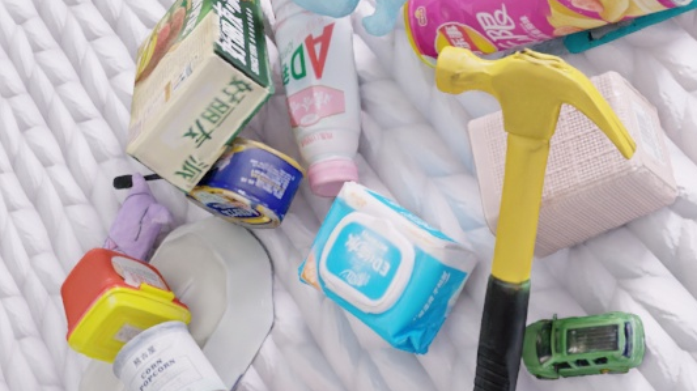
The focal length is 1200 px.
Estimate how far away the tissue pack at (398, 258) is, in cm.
91.6
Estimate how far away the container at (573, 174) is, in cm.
82.3
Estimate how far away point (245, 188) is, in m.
0.97
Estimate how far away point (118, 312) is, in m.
0.97
